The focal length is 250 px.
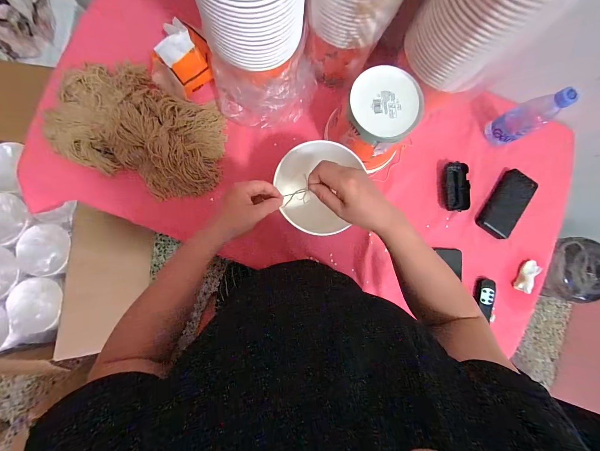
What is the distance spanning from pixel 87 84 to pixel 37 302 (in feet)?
2.36

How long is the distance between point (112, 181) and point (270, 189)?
36.5 cm

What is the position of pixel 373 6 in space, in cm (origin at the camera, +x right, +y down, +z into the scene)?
(11.0, -32.5, 37.9)

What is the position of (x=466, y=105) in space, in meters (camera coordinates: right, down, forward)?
(0.374, -0.268, 0.571)

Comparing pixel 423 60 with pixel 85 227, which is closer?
pixel 423 60

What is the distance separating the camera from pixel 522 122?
54.7cm

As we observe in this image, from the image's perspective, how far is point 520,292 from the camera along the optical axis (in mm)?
578

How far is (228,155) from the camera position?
0.55 meters

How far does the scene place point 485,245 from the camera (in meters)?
0.59

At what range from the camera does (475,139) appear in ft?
1.94

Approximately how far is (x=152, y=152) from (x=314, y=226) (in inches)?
13.81

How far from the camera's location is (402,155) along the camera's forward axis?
1.908 feet

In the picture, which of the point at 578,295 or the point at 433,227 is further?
the point at 578,295

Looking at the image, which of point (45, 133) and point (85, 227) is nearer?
point (45, 133)

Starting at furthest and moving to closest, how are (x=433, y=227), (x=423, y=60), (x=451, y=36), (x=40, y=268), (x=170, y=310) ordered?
(x=40, y=268) → (x=433, y=227) → (x=423, y=60) → (x=451, y=36) → (x=170, y=310)

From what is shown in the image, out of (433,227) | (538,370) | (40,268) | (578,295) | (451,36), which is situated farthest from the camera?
(538,370)

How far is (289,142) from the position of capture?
57.0cm

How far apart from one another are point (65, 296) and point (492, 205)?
1.20 m

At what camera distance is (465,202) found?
1.874ft

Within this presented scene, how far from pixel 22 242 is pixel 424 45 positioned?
45.21 inches

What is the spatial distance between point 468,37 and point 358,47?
0.566 ft

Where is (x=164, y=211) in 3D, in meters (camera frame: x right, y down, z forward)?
(-0.293, -0.030, 0.552)

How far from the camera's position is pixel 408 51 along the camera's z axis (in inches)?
18.06
